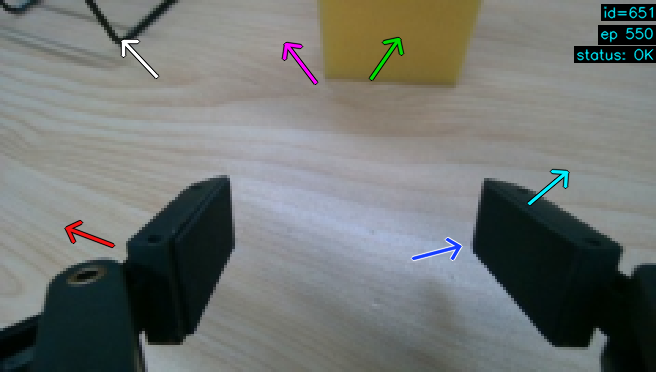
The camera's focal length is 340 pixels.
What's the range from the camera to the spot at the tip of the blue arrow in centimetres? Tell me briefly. Close to 13.0cm.
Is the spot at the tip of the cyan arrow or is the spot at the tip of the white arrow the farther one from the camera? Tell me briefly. The spot at the tip of the white arrow, I'd say.
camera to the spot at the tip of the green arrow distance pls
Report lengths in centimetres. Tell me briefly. Estimated at 15.4cm.
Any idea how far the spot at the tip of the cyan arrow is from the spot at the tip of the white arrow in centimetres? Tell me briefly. Looks like 25.6cm.
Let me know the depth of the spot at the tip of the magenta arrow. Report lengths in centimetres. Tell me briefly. Its depth is about 20.2cm.
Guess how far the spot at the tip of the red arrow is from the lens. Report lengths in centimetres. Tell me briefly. The spot at the tip of the red arrow sits about 14.8cm away.
